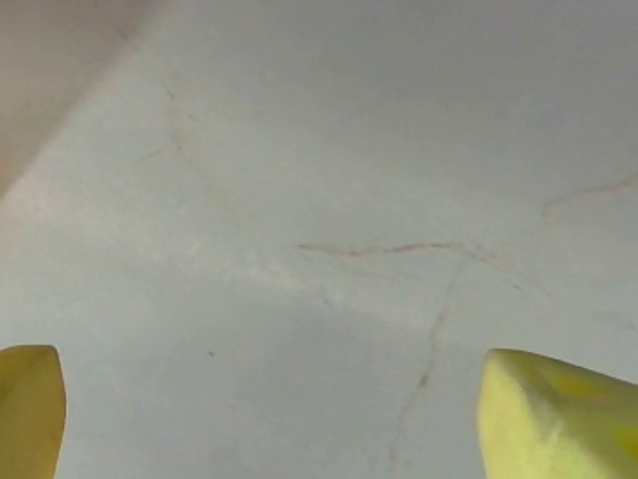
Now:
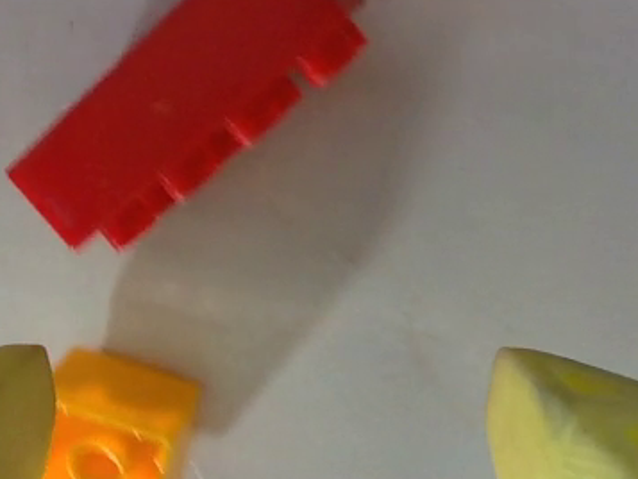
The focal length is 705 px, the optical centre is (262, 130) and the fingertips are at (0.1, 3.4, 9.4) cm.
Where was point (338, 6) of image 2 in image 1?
out of view
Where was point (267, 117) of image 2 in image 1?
out of view
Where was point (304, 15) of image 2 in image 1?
out of view
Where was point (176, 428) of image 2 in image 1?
out of view
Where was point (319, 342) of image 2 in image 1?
[88, 115]
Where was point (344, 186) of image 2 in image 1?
out of view
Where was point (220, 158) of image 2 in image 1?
out of view
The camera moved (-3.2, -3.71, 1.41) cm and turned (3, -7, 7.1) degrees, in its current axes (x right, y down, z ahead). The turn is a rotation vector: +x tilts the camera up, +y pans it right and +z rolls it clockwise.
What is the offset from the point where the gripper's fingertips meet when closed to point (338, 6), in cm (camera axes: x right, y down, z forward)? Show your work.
Same point in image 1: out of view, so can't triangulate
Estimated depth ≈ 10.7 cm
Right of the camera = (x - centre x) · depth / focal length = (338 - 262) · 10.7 / 705 = 1.2 cm
Down from the camera = (y - centre y) · depth / focal length = (6 - 130) · 10.7 / 705 = -1.9 cm
From the fingertips = (right, down, depth) - fingertips = (1.2, -1.9, 10.7) - (0.1, 3.4, 9.4) = (1.1, -5.3, 1.3) cm
Is that point where the fingertips would close? no
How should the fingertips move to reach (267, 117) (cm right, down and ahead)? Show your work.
Same point in image 1: out of view, so can't triangulate
Estimated depth ≈ 11.8 cm
Right of the camera = (x - centre x) · depth / focal length = (267 - 262) · 11.8 / 705 = 0.1 cm
Down from the camera = (y - centre y) · depth / focal length = (117 - 130) · 11.8 / 705 = -0.2 cm
From the fingertips = (right, down, depth) - fingertips = (0.1, -0.2, 11.8) - (0.1, 3.4, 9.4) = (0.0, -3.6, 2.4) cm
Is that point where the fingertips would close? no
